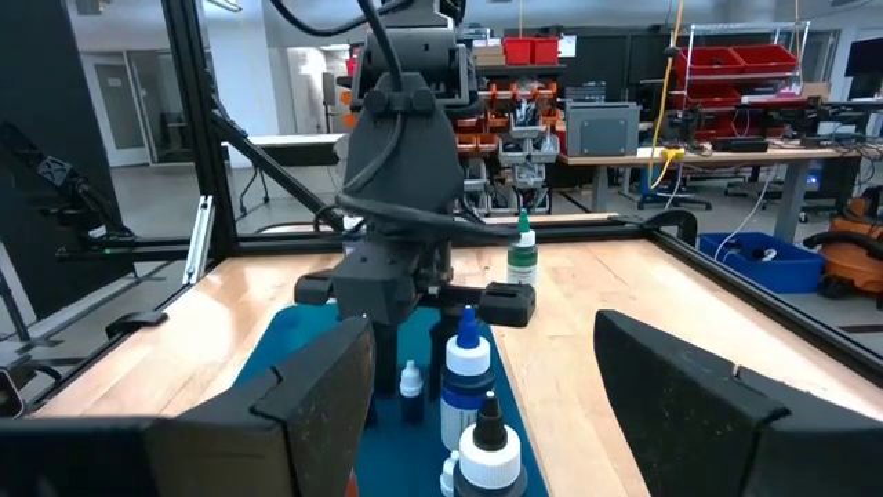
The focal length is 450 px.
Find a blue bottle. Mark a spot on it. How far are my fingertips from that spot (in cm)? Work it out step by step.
Where the fingertips would meet: pixel (486, 326), depth ≈ 10.9 cm
Blue bottle: pixel (467, 374), depth ≈ 26.9 cm
Forward = object depth − fingertip depth = 26.9 − 10.9 = 16.0 cm
Right of the fingertips ≈ 0.4 cm
Down from the fingertips ≈ 5.6 cm
Distance = √(forward² + right² + down²) = √(16.0² + 0.4² + 5.6²) = 17.0 cm
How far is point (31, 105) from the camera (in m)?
2.067
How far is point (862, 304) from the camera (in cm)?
229.9
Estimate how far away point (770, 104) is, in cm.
333.7
